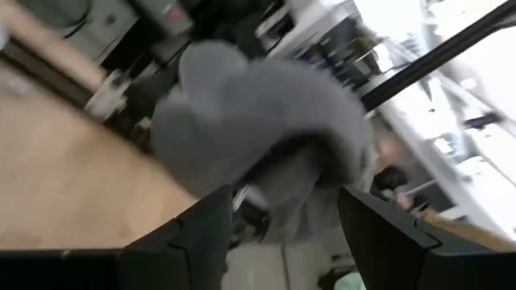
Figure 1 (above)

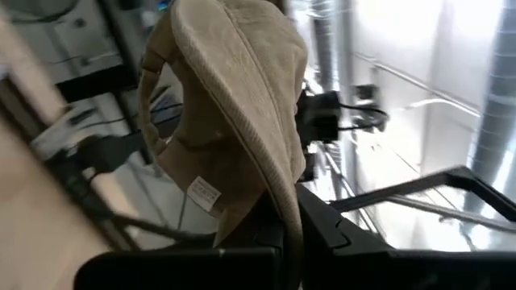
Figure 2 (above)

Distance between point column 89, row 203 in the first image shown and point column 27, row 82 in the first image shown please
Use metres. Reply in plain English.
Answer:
The straight-line distance between point column 89, row 203 in the first image shown and point column 27, row 82 in the first image shown is 0.273 metres.
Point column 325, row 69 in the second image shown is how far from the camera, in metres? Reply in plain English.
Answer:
The camera sees point column 325, row 69 in the second image shown at a depth of 4.902 metres.
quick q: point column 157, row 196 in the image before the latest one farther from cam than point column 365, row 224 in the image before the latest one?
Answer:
yes
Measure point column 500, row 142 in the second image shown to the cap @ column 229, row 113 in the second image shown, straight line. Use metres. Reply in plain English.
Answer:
The cap @ column 229, row 113 in the second image shown lies at a distance from point column 500, row 142 in the second image shown of about 2.212 metres.
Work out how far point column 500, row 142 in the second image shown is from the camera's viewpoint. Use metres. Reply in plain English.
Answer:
Relative to the camera, point column 500, row 142 in the second image shown sits at a depth of 1.658 metres.
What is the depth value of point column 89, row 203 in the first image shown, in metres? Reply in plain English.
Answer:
Along the camera's viewing axis, point column 89, row 203 in the first image shown is 0.484 metres out.
